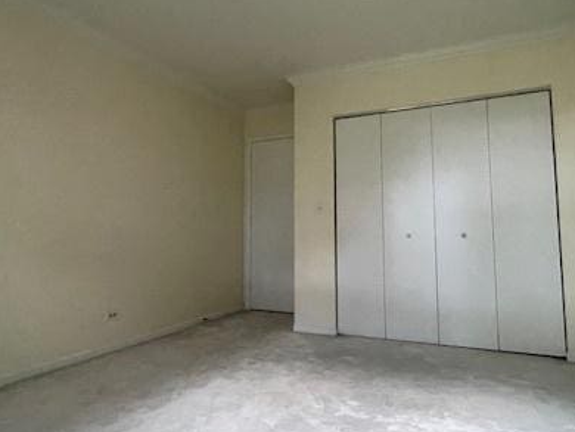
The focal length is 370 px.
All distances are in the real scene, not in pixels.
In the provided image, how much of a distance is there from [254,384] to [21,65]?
9.23 feet

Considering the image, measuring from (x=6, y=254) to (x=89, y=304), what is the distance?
30.1 inches

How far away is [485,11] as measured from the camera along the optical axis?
278 centimetres

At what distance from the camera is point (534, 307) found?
3.07 m

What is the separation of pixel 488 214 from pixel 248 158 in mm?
3208

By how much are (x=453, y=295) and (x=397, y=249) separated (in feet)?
2.13

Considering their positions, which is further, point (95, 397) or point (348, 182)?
point (348, 182)

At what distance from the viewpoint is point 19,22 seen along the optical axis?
2719mm

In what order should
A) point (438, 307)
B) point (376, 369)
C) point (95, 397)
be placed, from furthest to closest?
point (438, 307) → point (376, 369) → point (95, 397)

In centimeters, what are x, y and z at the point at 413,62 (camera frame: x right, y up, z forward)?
(126, 153, 355)

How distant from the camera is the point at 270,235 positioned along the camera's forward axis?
511cm

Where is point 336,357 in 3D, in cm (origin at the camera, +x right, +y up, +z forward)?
(42, -118, 309)

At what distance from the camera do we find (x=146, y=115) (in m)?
3.73

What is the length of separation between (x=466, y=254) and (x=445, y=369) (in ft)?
3.52

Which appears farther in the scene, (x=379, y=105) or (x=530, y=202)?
(x=379, y=105)

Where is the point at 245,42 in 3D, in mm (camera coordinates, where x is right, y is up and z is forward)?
(-373, 1592, 3318)

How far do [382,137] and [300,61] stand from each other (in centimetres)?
115

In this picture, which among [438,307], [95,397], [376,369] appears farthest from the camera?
[438,307]

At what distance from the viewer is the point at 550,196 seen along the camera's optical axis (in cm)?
304

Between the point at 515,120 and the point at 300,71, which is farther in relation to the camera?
the point at 300,71

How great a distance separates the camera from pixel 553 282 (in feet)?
9.88

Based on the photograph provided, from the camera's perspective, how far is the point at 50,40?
2.90 m

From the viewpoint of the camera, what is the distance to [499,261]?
10.5 feet
